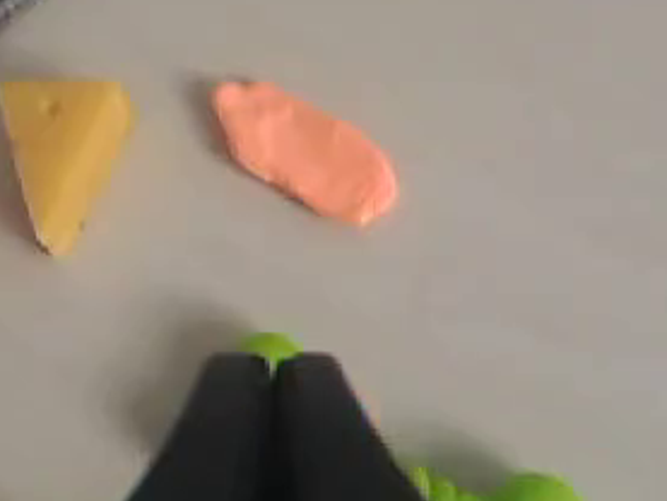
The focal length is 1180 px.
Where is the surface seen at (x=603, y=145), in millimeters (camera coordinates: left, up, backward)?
(-109, 43, -487)

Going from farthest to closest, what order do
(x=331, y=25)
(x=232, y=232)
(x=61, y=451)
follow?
(x=331, y=25) > (x=232, y=232) > (x=61, y=451)

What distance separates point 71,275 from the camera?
0.48 m

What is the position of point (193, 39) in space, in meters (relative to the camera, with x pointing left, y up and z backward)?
(0.062, 0.093, -0.518)

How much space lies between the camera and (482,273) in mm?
469

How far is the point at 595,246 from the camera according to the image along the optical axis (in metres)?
0.47

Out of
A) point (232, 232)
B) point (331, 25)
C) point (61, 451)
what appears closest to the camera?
point (61, 451)

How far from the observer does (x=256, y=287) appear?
0.47 meters

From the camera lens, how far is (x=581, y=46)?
0.51 metres

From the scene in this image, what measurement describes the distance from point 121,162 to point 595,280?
19.7 centimetres

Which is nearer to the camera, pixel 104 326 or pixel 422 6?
pixel 104 326

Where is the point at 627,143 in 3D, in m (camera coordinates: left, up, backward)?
(-0.118, 0.044, -0.487)

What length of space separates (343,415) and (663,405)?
0.36m

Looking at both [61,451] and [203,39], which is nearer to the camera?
[61,451]

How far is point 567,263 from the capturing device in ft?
1.54

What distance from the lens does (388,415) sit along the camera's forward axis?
449 mm

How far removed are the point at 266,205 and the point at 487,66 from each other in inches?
4.44

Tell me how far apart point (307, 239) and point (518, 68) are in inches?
4.64

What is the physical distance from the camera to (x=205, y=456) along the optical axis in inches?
3.76

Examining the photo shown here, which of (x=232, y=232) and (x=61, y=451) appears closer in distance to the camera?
(x=61, y=451)

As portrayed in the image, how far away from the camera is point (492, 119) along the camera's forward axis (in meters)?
0.49

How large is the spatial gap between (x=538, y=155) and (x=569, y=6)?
75 mm

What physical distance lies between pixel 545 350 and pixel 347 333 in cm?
7.4
